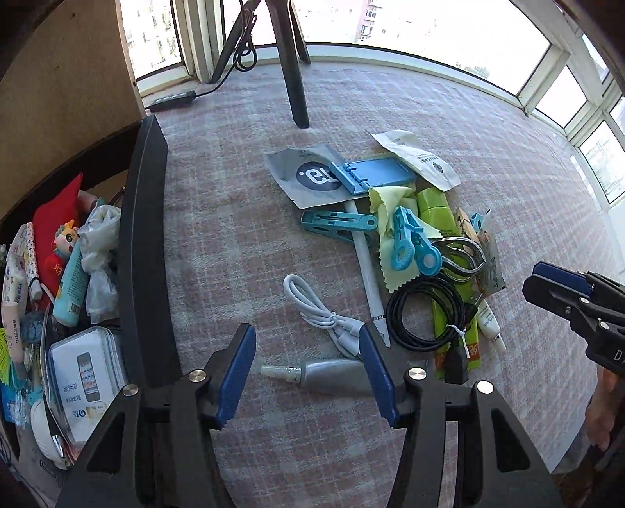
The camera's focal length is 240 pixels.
Out of point (204, 337) and point (188, 104), the one further from the camera is point (188, 104).
From the viewpoint of this photo, point (118, 240) is 114 millimetres away.
Between point (155, 312) and point (325, 127), the one lying at greater depth is point (325, 127).
Point (423, 286) appears at a camera distance of 157 millimetres.
The range from the camera to point (456, 303) is 147 millimetres.
